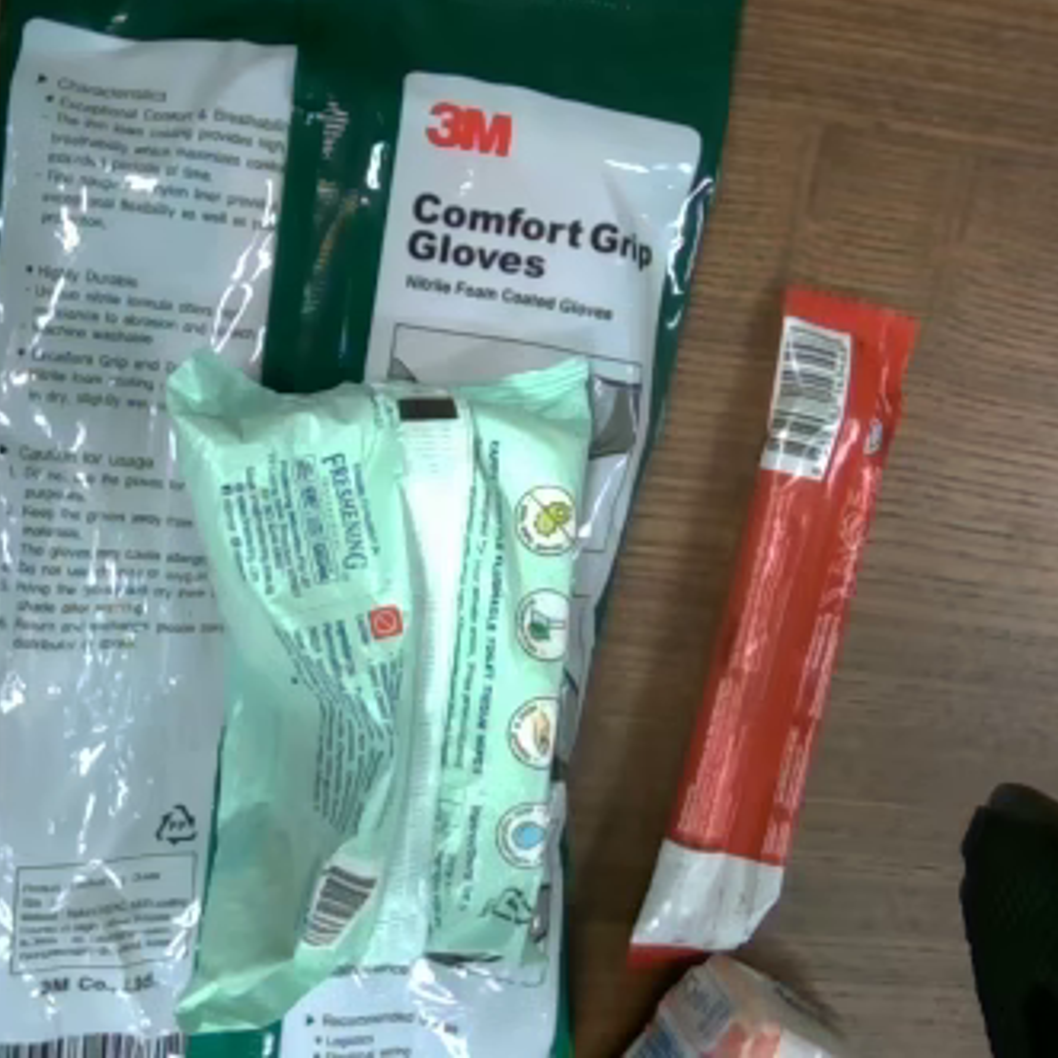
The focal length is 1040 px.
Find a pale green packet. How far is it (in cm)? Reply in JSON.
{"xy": [381, 497], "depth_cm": 17.9}
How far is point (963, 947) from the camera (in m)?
0.253
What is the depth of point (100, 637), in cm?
19.6
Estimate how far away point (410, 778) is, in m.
0.184
